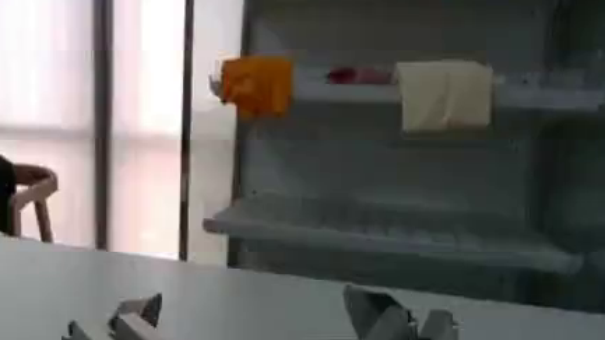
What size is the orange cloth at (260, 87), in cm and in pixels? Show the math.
Real size ≈ 17.9 cm
Edge pixels: (221, 87), (291, 87)
Size in the image = 291 - 221 = 70 px
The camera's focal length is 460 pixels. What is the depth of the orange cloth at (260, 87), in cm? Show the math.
Depth = focal length · real size / size in the image = 460 · 17.9 / 70 = 117.6 cm
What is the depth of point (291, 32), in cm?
150.0
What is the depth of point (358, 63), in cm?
146.3
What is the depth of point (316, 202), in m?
1.496
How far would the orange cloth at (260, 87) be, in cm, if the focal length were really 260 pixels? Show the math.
Depth = focal length · real size / size in the image = 260 · 17.9 / 70 = 66.5 cm
